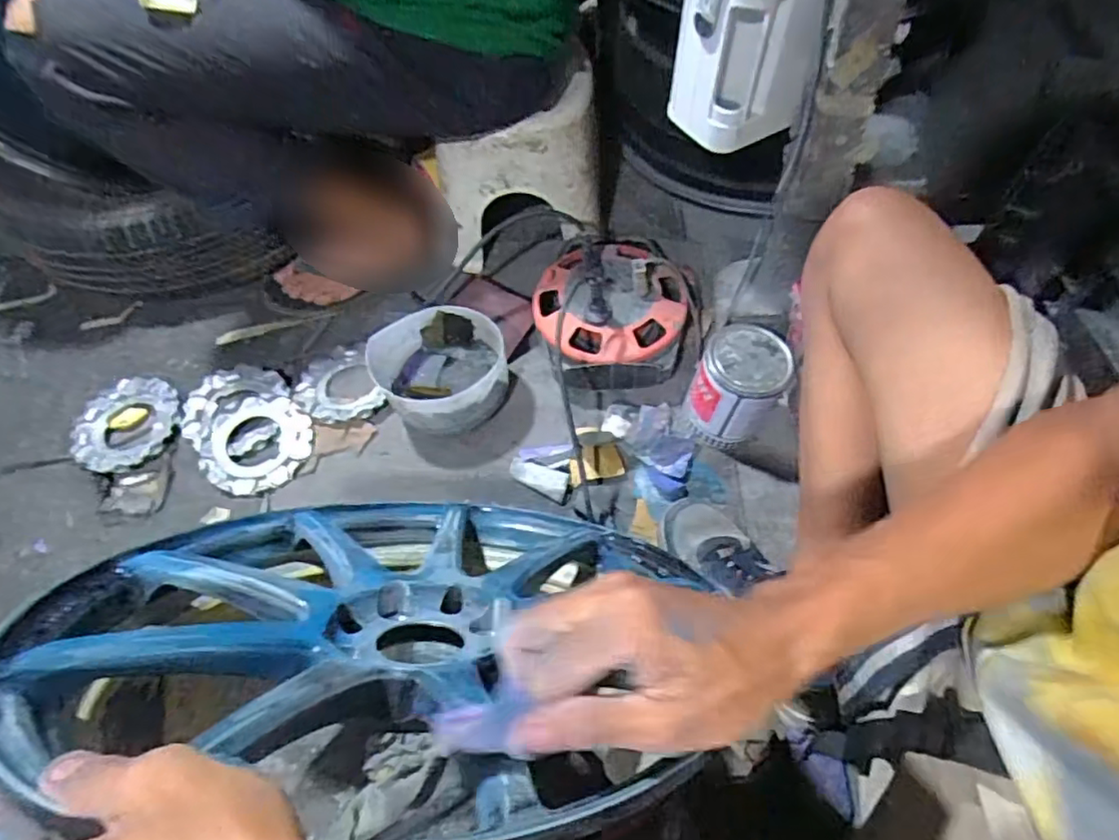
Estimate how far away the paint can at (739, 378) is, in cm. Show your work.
Edge pixels: (764, 327), (717, 447)
Physical span ≈ 16.1 cm
Span in the image = √((764 - 717)² + (447 - 327)²) = 129 px
Focal length ≈ 630 px
Depth = focal length × physical span / span in the image = 630 × 16.1 / 129 = 78.6 cm
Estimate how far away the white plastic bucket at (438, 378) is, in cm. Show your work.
Edge pixels: (367, 370), (509, 370)
Physical span ≈ 18.6 cm
Span in the image = 509 - 367 = 142 px
Depth = focal length × physical span / span in the image = 630 × 18.6 / 142 = 82.5 cm
